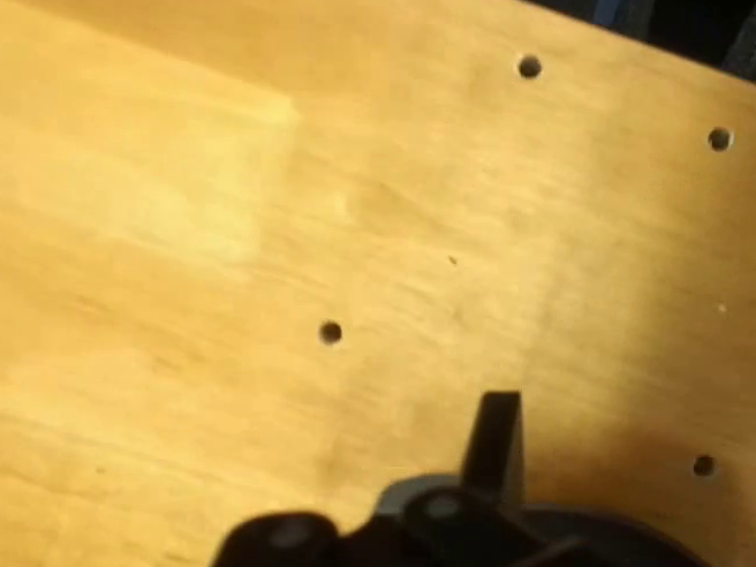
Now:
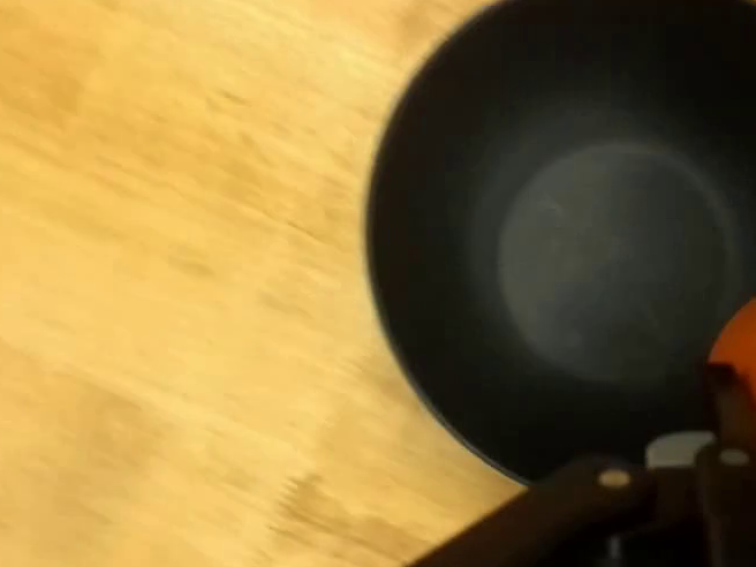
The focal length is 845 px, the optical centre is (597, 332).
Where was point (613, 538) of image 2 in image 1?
on the gripper
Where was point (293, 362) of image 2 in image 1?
out of view
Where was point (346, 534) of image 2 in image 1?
out of view
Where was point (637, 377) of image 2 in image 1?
out of view
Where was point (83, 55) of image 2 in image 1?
[42, 538]
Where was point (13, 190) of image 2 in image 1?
out of view
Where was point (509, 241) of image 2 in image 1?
out of view
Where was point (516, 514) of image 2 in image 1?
on the gripper
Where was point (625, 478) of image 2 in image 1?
on the gripper
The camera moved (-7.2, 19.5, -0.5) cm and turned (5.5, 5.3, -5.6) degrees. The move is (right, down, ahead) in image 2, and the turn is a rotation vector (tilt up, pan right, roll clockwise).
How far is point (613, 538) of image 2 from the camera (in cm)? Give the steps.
Match in image 1: it moves with the camera, so can't triangulate
Depth ≈ 11.7 cm
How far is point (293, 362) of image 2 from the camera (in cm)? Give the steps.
Match in image 1: out of view, so can't triangulate
Depth ≈ 31.9 cm
